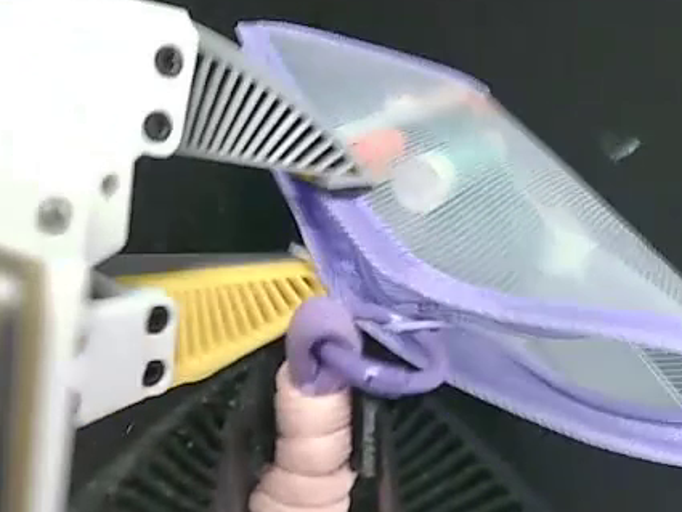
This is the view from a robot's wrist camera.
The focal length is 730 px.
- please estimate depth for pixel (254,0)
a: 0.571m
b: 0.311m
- b: 0.311m
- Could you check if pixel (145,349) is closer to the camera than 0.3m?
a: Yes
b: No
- a: Yes
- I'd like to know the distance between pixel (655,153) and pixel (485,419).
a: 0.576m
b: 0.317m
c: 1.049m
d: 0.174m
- d: 0.174m
